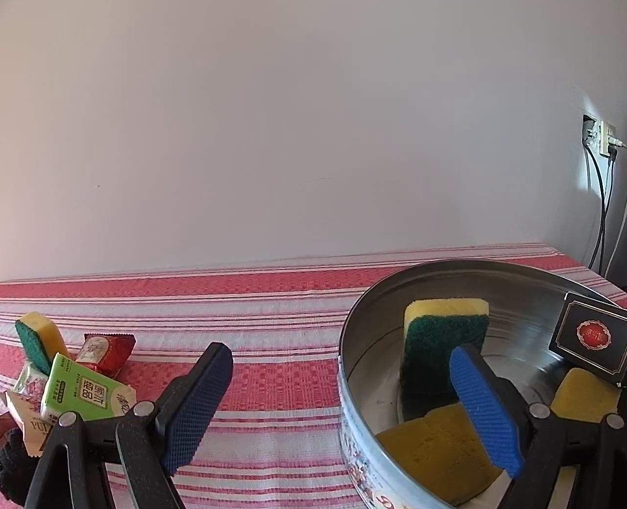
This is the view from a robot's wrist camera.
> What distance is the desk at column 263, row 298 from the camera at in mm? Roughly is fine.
336
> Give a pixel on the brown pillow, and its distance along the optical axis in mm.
not in frame
